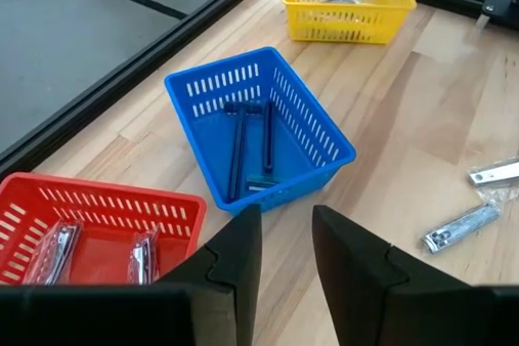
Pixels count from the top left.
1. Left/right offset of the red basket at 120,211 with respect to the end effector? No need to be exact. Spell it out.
Left by twelve centimetres
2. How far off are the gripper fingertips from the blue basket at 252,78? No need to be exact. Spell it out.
Twenty-six centimetres
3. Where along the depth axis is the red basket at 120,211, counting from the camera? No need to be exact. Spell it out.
Twenty-five centimetres
